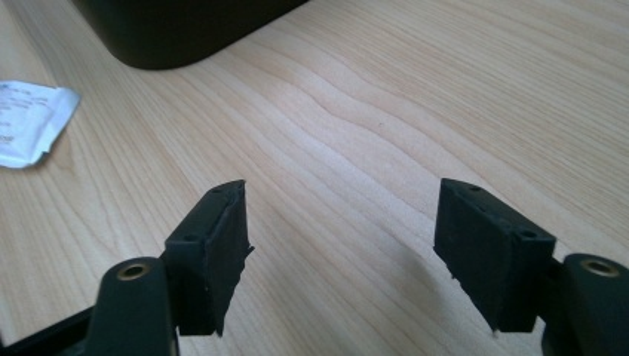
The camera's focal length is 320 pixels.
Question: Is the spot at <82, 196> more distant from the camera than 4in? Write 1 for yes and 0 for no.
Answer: 1

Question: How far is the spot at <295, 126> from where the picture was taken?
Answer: 15.0cm or so.

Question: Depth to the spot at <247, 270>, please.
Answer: I'd say 11.7cm.

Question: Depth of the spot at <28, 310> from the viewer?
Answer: The spot at <28, 310> sits about 11.5cm away.

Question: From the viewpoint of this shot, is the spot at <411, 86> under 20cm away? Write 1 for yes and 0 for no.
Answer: 1

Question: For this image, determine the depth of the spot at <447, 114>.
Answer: 14.7cm from the camera.

